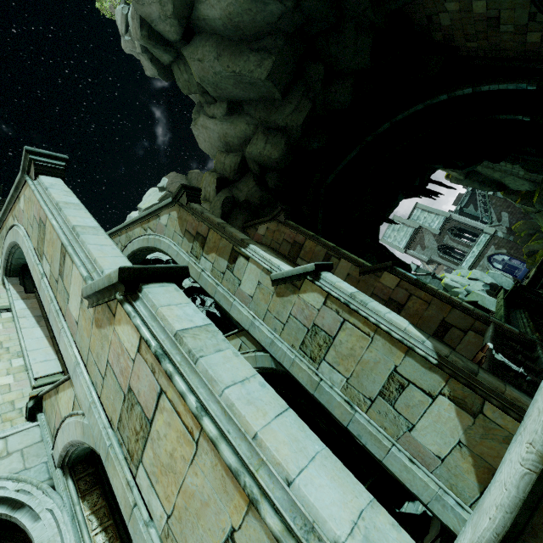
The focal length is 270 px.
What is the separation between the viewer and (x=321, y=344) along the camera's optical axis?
21.0 ft

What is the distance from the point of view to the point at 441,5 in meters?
9.47

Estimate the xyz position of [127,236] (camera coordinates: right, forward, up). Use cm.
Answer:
(-698, 1318, 171)

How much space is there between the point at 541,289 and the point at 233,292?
2915 centimetres

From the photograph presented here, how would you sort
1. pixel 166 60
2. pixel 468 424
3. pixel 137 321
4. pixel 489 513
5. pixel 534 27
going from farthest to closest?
pixel 166 60 → pixel 534 27 → pixel 468 424 → pixel 137 321 → pixel 489 513

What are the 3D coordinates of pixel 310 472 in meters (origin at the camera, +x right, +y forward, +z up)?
(0.28, 1.96, -1.45)

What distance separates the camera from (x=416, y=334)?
5195 millimetres

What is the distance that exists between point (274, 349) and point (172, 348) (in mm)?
4814

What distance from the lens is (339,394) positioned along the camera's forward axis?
6059 mm

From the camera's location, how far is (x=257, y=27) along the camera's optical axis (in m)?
10.5

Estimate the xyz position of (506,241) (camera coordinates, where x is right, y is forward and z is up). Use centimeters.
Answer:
(3400, 3934, 436)

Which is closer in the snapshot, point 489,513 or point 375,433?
point 489,513

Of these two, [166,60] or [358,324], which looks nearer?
[358,324]

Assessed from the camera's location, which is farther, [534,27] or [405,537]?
[534,27]

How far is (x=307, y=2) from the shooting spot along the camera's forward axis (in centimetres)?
915

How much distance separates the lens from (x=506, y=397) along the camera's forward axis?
14.2ft

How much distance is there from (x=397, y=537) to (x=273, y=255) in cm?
649

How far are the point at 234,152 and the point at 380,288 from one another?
12.0 meters

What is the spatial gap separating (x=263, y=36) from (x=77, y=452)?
48.4 feet

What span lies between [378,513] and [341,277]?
1079 centimetres

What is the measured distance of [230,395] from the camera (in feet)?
7.55

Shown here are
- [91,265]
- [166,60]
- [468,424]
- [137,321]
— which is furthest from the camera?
[166,60]

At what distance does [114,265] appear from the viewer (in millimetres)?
4262
